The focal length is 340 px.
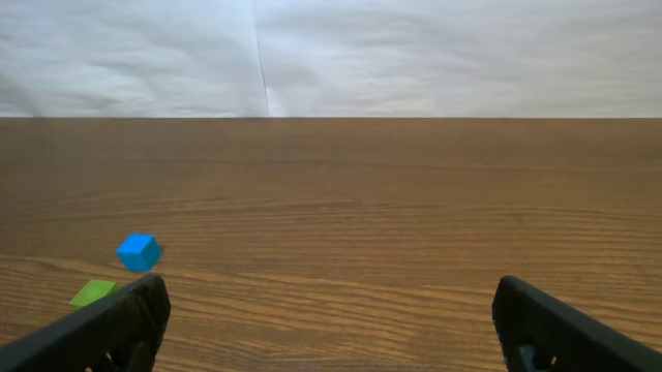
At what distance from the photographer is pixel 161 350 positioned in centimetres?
26.9

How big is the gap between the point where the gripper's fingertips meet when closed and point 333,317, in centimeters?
20.2

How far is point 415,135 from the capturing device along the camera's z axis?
0.56m

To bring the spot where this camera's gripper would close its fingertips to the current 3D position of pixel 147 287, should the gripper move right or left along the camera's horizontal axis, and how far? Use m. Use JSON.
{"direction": "left", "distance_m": 0.050}

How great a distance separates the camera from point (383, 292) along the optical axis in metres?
0.30

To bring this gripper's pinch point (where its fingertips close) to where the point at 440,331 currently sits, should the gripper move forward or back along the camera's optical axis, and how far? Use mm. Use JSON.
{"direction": "forward", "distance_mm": 169}

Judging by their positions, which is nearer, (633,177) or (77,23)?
(633,177)

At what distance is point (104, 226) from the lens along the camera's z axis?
1.340 feet

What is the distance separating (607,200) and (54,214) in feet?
2.24

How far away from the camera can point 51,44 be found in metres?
0.64

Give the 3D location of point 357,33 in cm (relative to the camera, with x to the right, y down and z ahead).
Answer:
(4.5, -25.4, 54.8)

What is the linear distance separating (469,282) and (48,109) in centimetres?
88.6

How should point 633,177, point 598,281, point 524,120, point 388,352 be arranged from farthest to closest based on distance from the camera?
point 524,120 → point 633,177 → point 598,281 → point 388,352

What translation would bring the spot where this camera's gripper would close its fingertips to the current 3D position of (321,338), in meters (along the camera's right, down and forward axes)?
(-0.007, 0.089, 0.171)

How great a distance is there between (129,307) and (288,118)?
1.938ft

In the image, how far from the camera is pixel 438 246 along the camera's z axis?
13.69 inches

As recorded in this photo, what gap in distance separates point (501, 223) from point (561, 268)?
0.07 m

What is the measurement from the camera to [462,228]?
0.37m

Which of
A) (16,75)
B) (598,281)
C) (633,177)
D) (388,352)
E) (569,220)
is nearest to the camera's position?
(388,352)

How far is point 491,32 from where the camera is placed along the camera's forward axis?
0.52 m

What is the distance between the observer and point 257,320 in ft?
0.94

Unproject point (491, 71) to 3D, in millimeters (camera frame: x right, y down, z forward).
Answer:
(266, -193, 552)

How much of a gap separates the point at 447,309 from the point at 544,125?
1.418ft

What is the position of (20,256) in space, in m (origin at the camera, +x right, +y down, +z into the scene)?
(-0.344, 0.075, 0.374)

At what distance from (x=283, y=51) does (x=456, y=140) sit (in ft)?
1.07

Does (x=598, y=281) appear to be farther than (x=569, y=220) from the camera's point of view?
No
